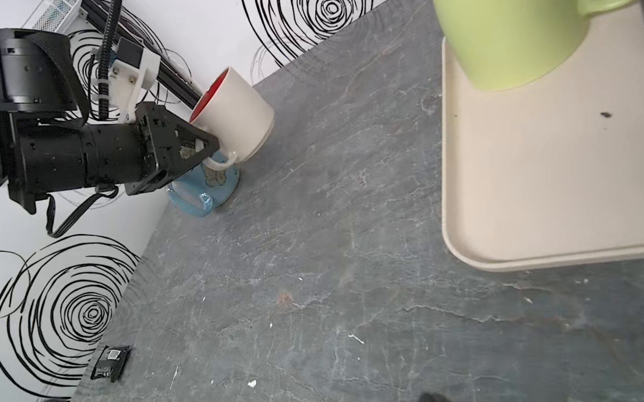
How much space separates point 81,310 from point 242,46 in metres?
0.629

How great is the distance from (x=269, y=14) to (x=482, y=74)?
1.582 ft

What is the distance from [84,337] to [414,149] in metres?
0.720

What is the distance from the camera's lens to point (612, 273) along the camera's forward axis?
0.225 metres

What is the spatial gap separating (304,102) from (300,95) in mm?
30

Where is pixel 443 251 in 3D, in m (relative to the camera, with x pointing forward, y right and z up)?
(0.290, 0.085, -0.035)

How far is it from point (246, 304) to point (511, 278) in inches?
10.07

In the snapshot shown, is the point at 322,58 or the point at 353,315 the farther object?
the point at 322,58

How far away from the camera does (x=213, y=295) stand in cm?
44.8

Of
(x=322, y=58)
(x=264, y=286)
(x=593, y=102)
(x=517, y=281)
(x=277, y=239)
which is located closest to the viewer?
(x=517, y=281)

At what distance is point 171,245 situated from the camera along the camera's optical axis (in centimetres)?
62.3

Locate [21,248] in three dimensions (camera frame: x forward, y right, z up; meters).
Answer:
(0.589, -0.588, -0.088)

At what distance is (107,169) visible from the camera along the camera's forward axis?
11.88 inches

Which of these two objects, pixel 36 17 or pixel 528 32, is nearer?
pixel 528 32

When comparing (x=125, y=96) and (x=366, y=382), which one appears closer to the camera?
(x=366, y=382)

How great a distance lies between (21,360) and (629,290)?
0.840 metres

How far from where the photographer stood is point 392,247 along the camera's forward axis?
319 mm

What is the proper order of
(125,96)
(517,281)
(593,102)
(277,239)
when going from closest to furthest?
(517,281), (593,102), (125,96), (277,239)

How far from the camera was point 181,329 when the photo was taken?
0.454 metres

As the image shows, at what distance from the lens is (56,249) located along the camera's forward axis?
0.636 meters

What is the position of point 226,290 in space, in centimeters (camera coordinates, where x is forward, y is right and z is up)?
(43.9, -12.4, -10.7)

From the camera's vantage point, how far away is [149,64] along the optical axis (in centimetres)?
35.4

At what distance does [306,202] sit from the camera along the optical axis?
428 millimetres
